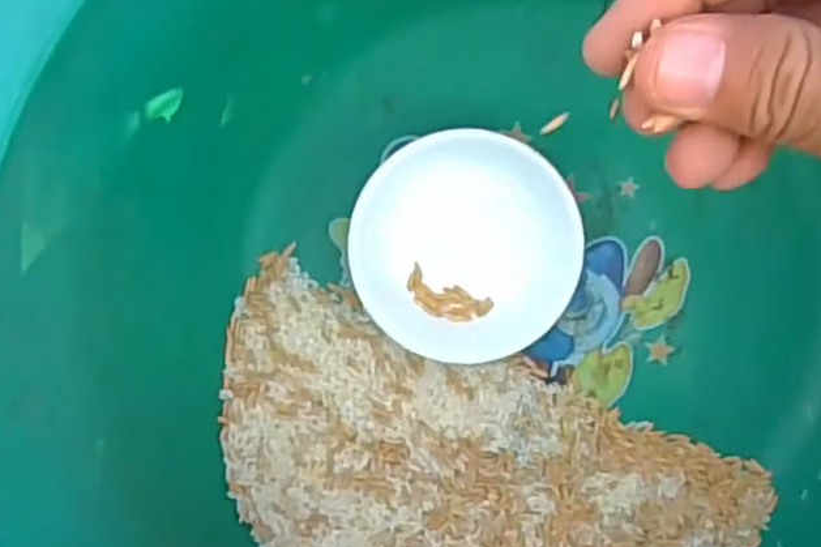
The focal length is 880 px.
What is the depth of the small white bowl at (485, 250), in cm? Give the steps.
Endpoints: (346, 248), (584, 248)
True size ≈ 9.2 cm
Size in pixels = 584 - 346 = 238 px
Depth = focal length · true size / size in pixels = 880 · 9.2 / 238 = 34.0 cm
